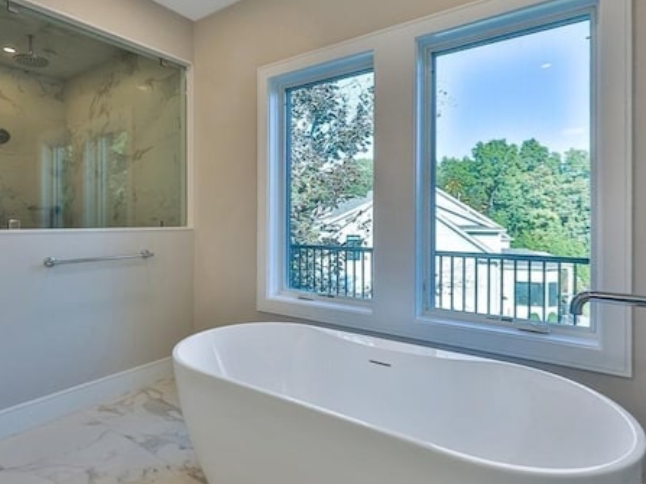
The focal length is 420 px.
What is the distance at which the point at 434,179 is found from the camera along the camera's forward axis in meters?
2.14

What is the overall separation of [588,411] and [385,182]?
125 centimetres

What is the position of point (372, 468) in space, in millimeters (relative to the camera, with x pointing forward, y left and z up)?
(1185, -129, -610)

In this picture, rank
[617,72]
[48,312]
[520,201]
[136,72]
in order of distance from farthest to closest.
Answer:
[136,72]
[48,312]
[520,201]
[617,72]

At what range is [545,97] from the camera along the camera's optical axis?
1864 mm

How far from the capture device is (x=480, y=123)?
6.64 ft

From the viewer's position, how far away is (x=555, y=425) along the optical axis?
1550mm

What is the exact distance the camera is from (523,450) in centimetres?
161

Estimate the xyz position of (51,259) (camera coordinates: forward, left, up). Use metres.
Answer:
(2.27, 1.52, -0.09)

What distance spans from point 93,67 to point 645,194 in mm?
3065

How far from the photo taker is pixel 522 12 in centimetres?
181

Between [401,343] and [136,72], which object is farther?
[136,72]

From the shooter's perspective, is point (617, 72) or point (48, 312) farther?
point (48, 312)

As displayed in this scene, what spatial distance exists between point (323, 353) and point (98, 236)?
1553mm

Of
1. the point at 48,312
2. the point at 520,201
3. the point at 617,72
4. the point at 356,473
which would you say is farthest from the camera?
the point at 48,312

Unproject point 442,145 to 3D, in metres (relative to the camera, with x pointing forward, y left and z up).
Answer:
(2.12, -0.60, 0.49)

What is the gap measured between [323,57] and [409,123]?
69cm

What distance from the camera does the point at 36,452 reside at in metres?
2.01

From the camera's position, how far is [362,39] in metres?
2.21

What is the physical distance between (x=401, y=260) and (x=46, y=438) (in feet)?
6.67

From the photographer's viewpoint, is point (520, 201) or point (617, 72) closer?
point (617, 72)

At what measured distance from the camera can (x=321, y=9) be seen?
236 cm

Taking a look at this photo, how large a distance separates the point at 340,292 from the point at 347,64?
1342mm
